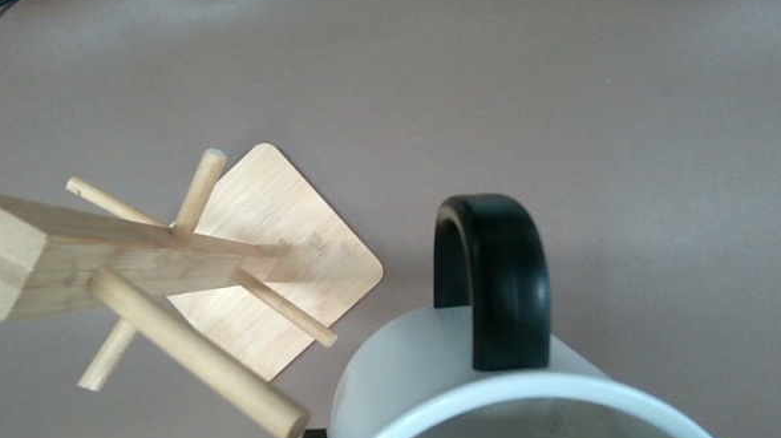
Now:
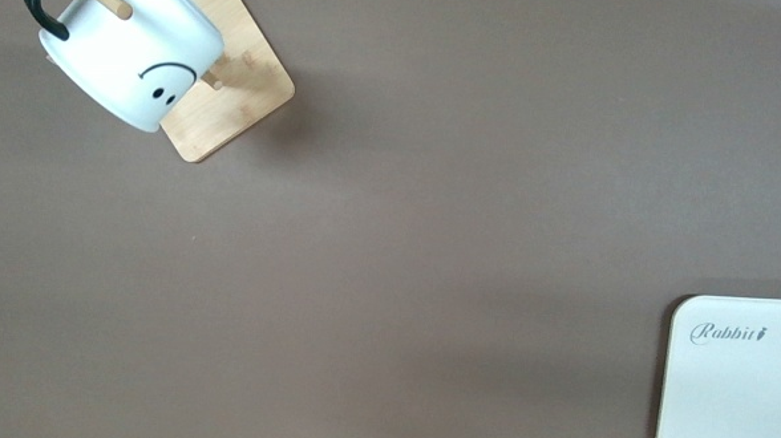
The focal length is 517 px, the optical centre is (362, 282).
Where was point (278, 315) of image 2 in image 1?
out of view
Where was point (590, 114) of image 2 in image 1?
[765, 239]
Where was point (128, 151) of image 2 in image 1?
[169, 384]
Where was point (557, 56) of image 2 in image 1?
[709, 175]
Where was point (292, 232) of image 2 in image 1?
out of view
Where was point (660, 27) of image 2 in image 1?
out of view
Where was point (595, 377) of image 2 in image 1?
out of view
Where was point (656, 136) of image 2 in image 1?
out of view
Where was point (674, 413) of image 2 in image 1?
out of view
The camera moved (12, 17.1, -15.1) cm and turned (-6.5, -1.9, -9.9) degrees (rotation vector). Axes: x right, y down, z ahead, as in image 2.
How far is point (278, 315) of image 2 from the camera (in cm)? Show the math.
Same point in image 1: out of view, so can't triangulate
Estimated depth ≈ 64.6 cm
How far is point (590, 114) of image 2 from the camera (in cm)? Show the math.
Same point in image 1: (765, 239)
Lens distortion: small
With the camera's turn undone = (765, 239) rotated by (6.5, 1.9, 9.9) degrees = (803, 252)
Shift in x = 803 - 590 = 213 px
Pixels from centre = 803 - 362 = 441 px
Depth = (focal length * move right - pixels from centre * move ahead) / shift = (517 * 12 - 441 * (-15.1)) / 213 = (6204 - (-6659.1)) / 213 = 12863.1 / 213 = 60.4 cm
